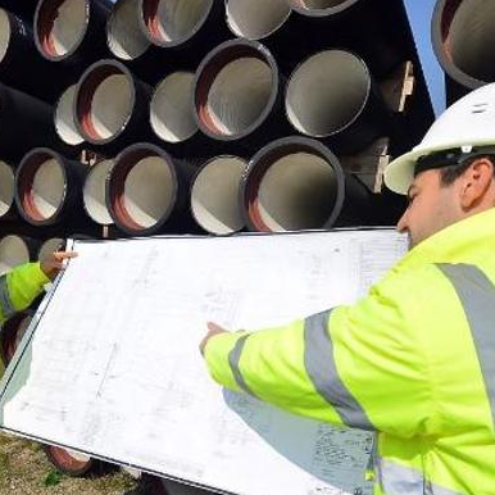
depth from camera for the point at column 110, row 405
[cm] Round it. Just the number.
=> 138
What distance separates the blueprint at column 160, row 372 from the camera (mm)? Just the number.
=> 1358
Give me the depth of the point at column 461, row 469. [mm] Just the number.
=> 760
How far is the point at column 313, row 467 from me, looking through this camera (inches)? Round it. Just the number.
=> 44
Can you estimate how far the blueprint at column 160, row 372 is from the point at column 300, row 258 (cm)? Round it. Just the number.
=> 43
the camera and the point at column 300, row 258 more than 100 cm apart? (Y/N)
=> Y
